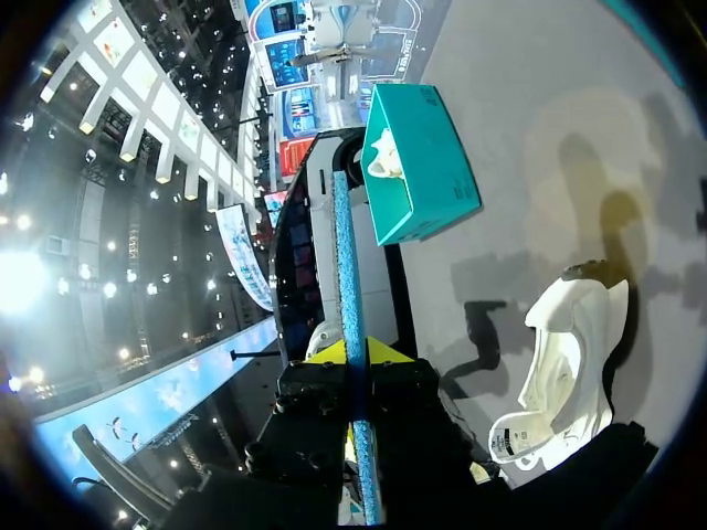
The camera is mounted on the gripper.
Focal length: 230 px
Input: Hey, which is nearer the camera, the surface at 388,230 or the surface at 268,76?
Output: The surface at 388,230
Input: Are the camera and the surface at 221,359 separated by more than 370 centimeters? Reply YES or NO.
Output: YES
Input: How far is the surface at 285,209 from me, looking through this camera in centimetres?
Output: 268 centimeters
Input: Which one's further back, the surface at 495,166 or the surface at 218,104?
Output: The surface at 218,104
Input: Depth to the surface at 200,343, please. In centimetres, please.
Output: 465 centimeters
